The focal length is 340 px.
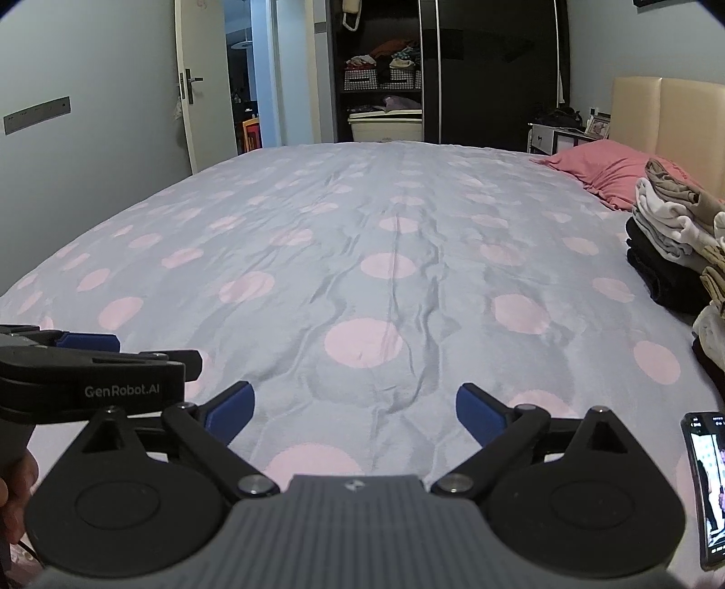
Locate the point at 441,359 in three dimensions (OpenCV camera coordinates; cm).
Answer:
(7.2, 4.4, 29.2)

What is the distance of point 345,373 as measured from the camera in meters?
0.282

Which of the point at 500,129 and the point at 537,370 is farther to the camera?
the point at 500,129

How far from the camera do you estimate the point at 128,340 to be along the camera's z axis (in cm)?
32.7

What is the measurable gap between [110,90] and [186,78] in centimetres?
55.3

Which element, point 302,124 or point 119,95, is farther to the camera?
point 302,124

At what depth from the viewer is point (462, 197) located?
69.9 cm

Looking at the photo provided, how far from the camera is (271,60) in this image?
2.956m

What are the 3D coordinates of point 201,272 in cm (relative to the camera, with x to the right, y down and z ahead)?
(-22.4, -5.1, 44.7)

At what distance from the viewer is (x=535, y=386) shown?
0.257 m

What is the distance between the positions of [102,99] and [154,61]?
1.514 feet

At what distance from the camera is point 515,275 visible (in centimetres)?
40.8

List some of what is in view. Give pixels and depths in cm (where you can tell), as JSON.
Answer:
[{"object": "bed cover", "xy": [363, 254], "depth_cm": 46.4}, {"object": "phone", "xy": [707, 490]}]

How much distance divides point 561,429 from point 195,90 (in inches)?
100.28

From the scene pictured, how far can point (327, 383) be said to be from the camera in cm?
27.2

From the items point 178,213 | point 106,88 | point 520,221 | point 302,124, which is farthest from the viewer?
point 302,124

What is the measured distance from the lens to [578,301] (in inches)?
13.95

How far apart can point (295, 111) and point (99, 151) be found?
96.67 inches
